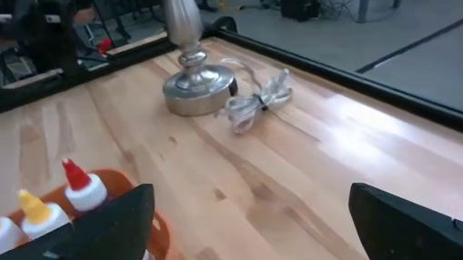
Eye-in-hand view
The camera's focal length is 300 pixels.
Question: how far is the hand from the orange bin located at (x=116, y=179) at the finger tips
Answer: 20.0 cm

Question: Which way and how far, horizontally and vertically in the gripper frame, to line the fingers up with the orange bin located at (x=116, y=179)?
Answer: left 11.6 cm, down 6.5 cm

